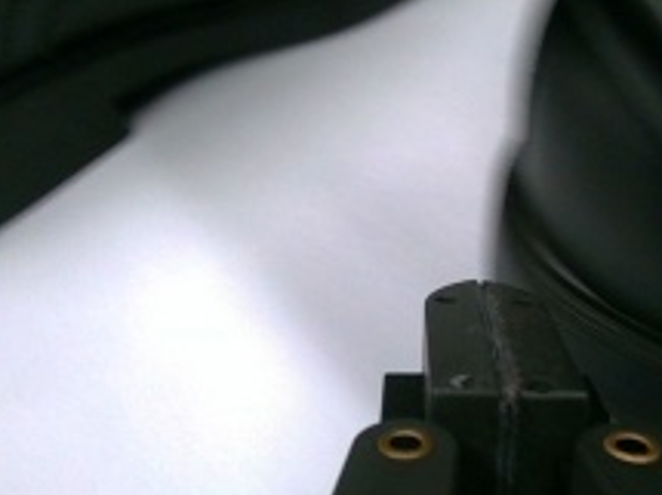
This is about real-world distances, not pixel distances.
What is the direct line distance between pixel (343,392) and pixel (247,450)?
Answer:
around 0.025 m
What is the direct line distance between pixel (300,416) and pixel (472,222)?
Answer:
around 0.067 m
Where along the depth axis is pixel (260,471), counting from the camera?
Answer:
around 0.151 m
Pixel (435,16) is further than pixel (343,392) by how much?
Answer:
around 0.069 m
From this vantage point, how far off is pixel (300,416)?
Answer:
around 0.156 m
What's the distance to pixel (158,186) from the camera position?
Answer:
around 0.209 m
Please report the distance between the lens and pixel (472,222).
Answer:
around 0.176 m
